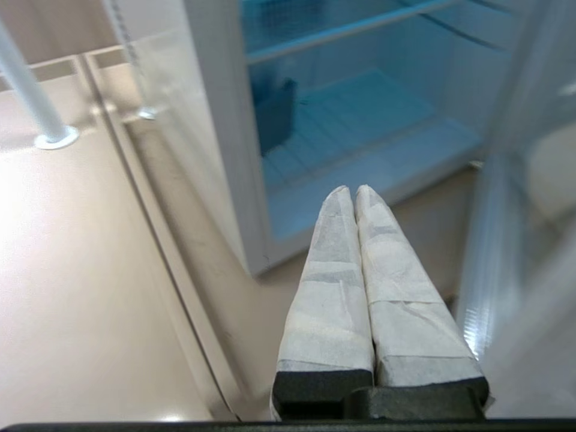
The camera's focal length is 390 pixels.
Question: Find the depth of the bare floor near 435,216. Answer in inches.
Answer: 20.0

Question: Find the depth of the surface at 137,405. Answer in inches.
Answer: 14.8

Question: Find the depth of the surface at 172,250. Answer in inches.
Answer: 18.6

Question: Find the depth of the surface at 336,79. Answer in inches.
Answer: 24.2

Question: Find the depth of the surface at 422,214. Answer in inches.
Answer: 20.1

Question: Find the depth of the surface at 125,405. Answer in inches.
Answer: 14.8

